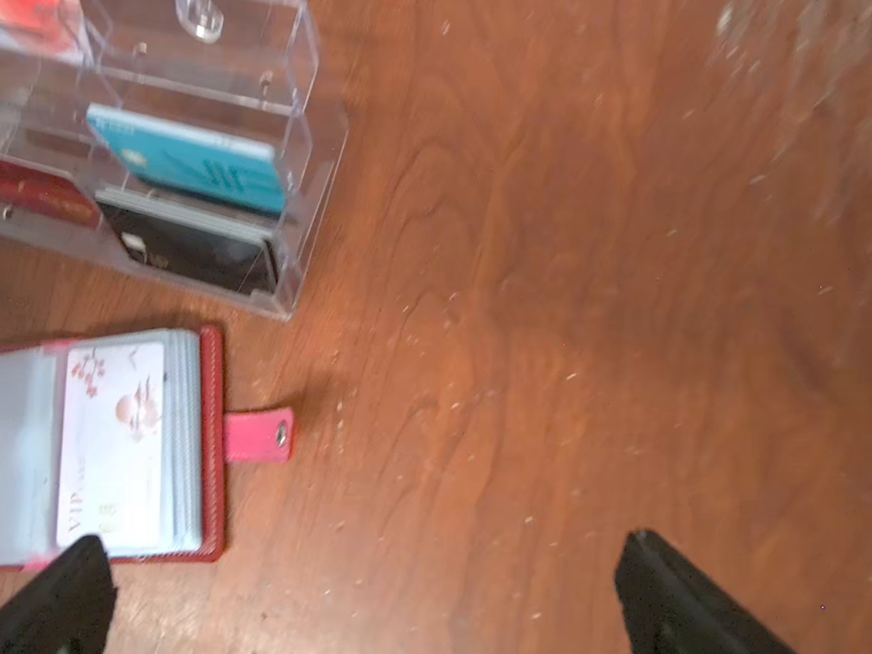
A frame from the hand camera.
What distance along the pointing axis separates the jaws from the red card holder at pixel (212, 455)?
Around 12.5 cm forward.
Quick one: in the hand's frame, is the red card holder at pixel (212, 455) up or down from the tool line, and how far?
Move 10.3 cm down.
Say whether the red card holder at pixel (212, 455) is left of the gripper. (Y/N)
Y
